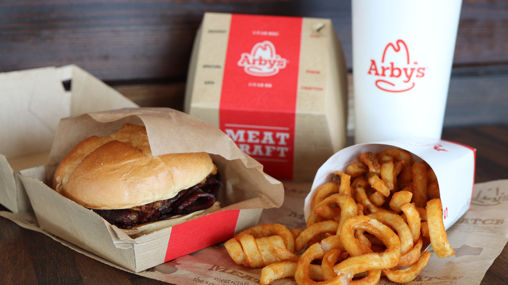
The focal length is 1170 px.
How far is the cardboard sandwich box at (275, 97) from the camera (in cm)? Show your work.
Edge pixels: (278, 16), (278, 179)
Actual size ≈ 12.4 cm
Apparent size = 179 − 16 = 163 px
Distance = focal length × actual size ÷ apparent size = 1170 × 12.4 ÷ 163 = 89.0 cm
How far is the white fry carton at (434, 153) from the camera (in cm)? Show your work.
Edge pixels: (314, 175), (473, 186)
Actual size ≈ 11.2 cm
Apparent size = √((473 − 314)² + (186 − 175)²) = 159 px
Distance = focal length × actual size ÷ apparent size = 1170 × 11.2 ÷ 159 = 82.4 cm
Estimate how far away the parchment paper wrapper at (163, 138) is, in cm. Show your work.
Edge pixels: (24, 189), (283, 189)
Actual size ≈ 17.5 cm
Apparent size = 283 − 24 = 259 px
Distance = focal length × actual size ÷ apparent size = 1170 × 17.5 ÷ 259 = 79.1 cm
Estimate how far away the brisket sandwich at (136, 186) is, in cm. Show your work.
Edge pixels: (74, 146), (219, 207)
Actual size ≈ 10.7 cm
Apparent size = √((219 − 74)² + (207 − 146)²) = 157 px
Distance = focal length × actual size ÷ apparent size = 1170 × 10.7 ÷ 157 = 79.7 cm
